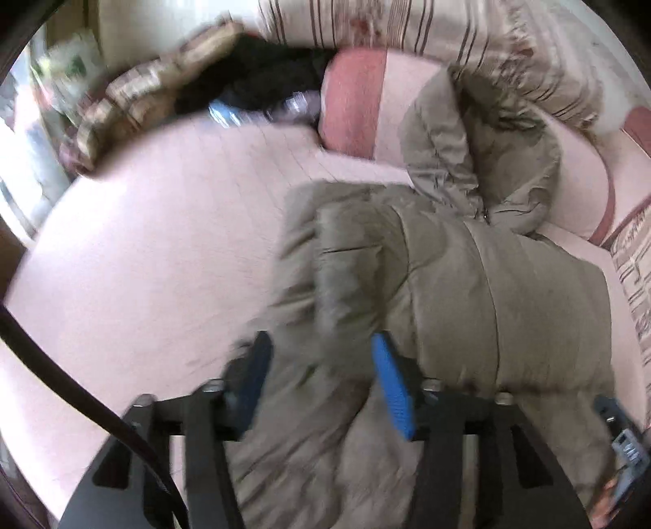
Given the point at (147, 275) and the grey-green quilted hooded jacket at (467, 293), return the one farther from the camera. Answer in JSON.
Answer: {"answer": "point at (147, 275)"}
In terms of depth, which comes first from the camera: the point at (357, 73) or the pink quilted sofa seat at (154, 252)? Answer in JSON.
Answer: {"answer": "pink quilted sofa seat at (154, 252)"}
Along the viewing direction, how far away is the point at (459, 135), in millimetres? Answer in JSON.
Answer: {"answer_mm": 250}
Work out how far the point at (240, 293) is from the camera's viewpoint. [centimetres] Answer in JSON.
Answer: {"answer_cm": 23.9}
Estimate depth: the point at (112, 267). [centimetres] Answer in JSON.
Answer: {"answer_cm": 23.6}
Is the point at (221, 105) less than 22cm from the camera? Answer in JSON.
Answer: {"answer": false}
